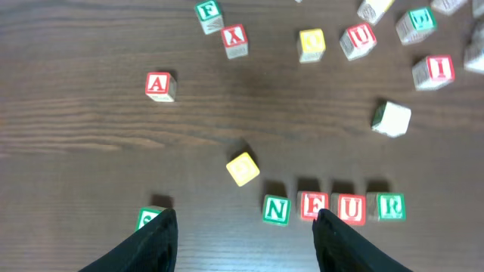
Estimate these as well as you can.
The green-lettered cube @ (276, 210) and the green cube @ (148, 211) differ in distance from the gripper's fingertips, and the farther object is the green cube.
Which way the green cube @ (148, 211) moves to reach the yellow-faced cube @ (243, 168), left or right in the image: right.
Toward the green-lettered cube @ (276, 210), the yellow-faced cube @ (243, 168) must move in the image in this vertical direction: down.
